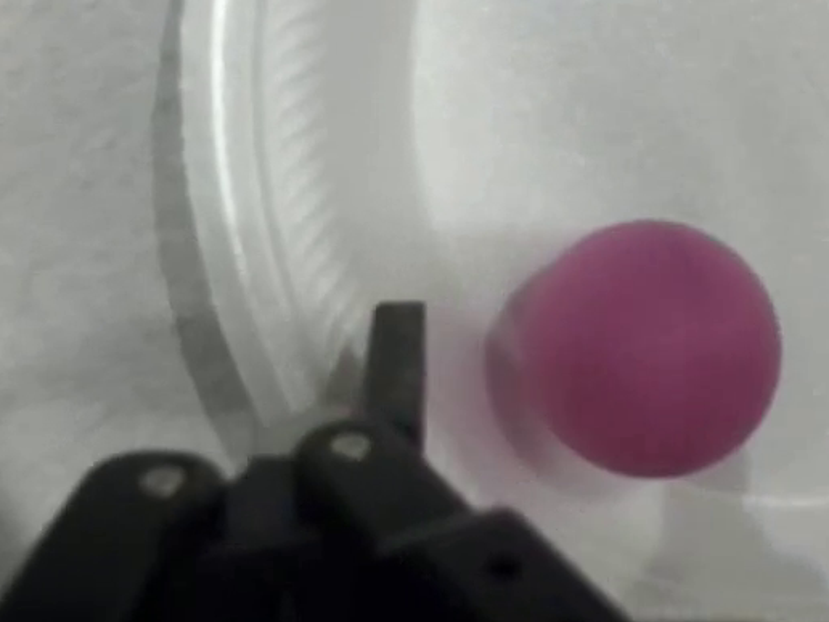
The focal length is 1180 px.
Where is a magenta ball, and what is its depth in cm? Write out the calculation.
Pixel: (645, 339)
Edges: (561, 255), (741, 444)
Span in the image = sqrt((741 - 561)^2 + (444 - 255)^2) = 261 px
Actual span: about 3.7 cm
Depth = focal length * actual span / span in the image = 1180 * 3.7 / 261 = 16.7 cm
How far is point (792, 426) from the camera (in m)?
0.208
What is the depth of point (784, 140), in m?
0.202
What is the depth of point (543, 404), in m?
0.174
